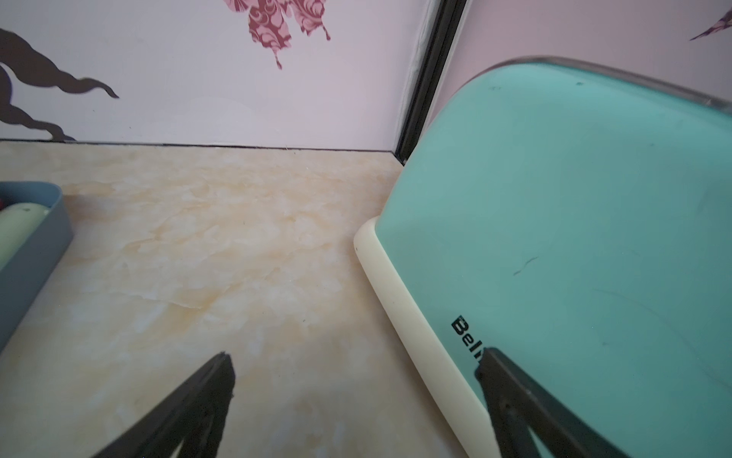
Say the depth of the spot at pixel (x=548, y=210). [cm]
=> 12.1
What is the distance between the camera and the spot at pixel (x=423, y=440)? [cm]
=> 17.4
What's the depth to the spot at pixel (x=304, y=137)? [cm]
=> 48.5
